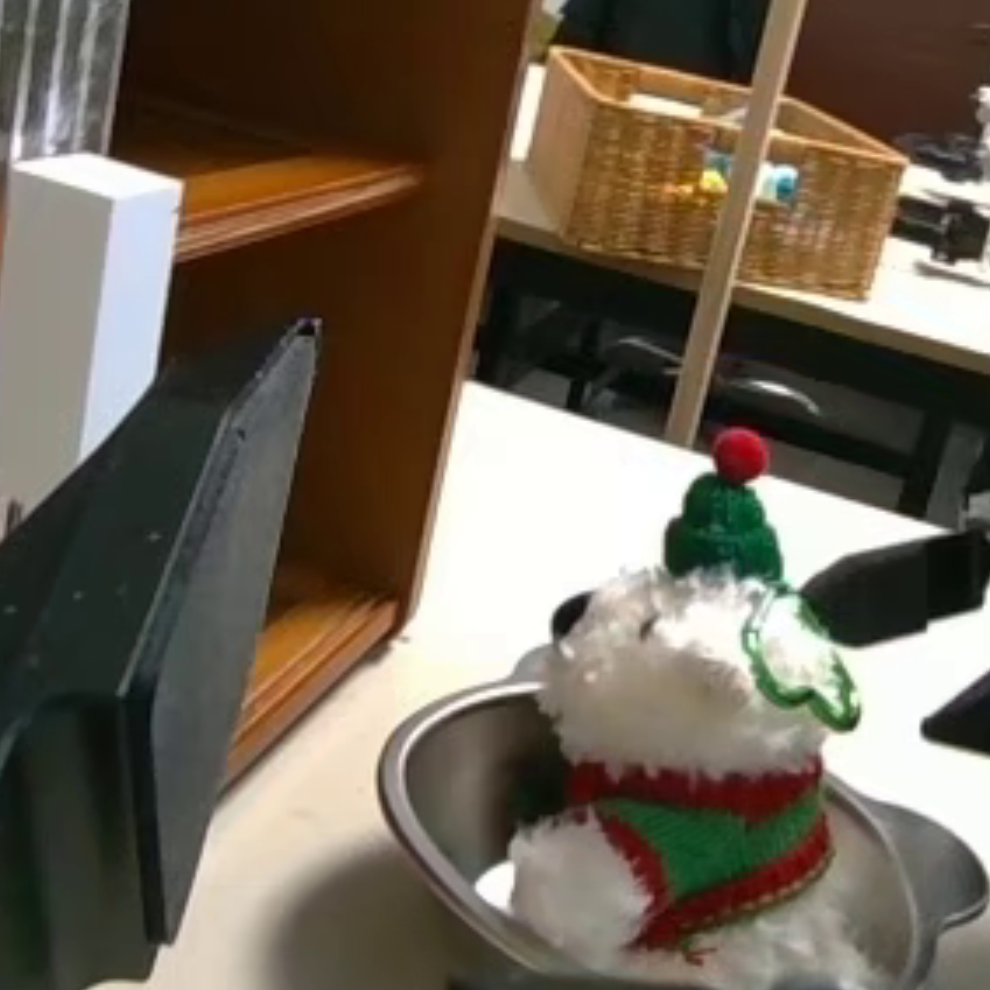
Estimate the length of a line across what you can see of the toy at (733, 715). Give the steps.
Real size ≈ 7.5 cm
Edges: (555, 725), (855, 709)
Size in the image = √((855 − 555)² + (725 − 709)²) = 300 px
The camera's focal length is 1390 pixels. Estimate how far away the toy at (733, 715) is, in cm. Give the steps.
Depth = focal length × real size ÷ size in the image = 1390 × 7.5 ÷ 300 = 34.8 cm
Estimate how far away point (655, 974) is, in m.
0.33
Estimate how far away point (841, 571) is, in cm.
44.8
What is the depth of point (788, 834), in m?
0.34
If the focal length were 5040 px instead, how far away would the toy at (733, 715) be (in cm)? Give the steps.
Depth = focal length × real size ÷ size in the image = 5040 × 7.5 ÷ 300 = 126.0 cm
